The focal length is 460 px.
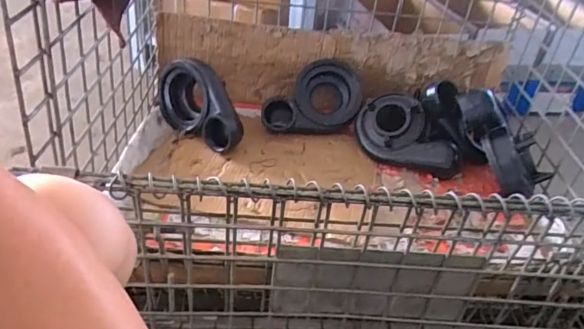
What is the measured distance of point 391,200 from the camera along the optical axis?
1.595 ft

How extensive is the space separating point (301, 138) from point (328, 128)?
6.7 cm

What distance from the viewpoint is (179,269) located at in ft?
1.89

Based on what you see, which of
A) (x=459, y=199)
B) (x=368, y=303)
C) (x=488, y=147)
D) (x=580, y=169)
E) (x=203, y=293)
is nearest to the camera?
(x=459, y=199)

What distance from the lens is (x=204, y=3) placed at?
4.335 feet

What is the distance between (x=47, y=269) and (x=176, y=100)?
751 millimetres

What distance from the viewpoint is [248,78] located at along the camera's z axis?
1.01m

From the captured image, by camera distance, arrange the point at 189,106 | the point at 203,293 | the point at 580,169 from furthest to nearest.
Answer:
the point at 189,106 → the point at 580,169 → the point at 203,293

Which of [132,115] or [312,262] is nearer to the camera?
[312,262]

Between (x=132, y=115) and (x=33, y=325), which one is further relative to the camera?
(x=132, y=115)

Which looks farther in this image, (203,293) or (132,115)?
(132,115)

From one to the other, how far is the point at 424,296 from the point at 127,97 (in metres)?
0.55

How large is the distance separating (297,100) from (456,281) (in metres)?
0.58

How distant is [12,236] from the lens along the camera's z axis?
24.2 cm

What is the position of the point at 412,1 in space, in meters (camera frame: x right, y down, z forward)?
(0.255, -0.345, 0.979)

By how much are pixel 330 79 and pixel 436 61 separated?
0.752 ft

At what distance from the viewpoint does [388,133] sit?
89.7 centimetres

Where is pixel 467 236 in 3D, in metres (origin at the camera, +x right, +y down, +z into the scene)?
(0.198, 0.080, 0.522)

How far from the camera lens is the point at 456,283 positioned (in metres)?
0.56

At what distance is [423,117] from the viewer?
0.88 meters

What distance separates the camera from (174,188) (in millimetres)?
472

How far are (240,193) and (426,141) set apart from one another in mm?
527

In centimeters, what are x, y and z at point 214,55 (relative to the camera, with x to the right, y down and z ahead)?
(-16.9, -23.8, 101.1)
